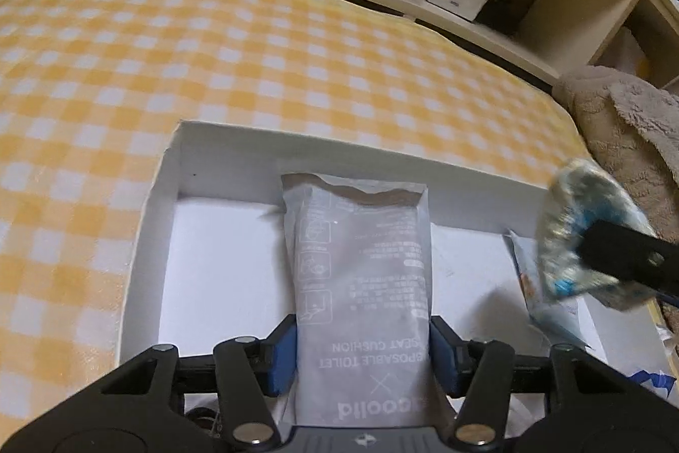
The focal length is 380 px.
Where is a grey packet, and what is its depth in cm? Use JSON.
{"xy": [360, 271], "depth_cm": 15.7}
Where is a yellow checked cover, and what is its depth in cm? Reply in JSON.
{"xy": [113, 44], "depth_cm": 23.1}
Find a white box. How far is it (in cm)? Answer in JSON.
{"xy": [163, 180], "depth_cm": 14.9}
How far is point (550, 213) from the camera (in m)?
0.145
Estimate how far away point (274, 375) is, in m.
0.105
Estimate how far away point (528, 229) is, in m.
0.284
